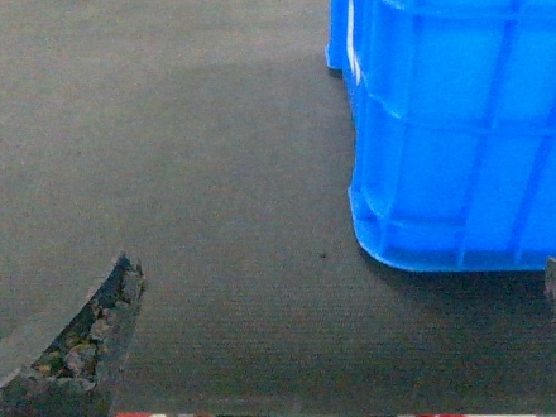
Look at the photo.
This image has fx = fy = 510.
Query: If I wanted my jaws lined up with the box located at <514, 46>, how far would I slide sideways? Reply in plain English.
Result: The TCP must translate sideways to align with the box located at <514, 46>, by 0.074 m to the right.
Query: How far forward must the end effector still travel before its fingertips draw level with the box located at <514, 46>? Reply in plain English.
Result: Along the tool axis, the box located at <514, 46> sits beyond the tool tip by 0.125 m.
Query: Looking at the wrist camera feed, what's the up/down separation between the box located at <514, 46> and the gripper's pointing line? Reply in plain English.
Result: The up/down move of the end effector in its own frame that lines it up with the box located at <514, 46> is 0.005 m up.
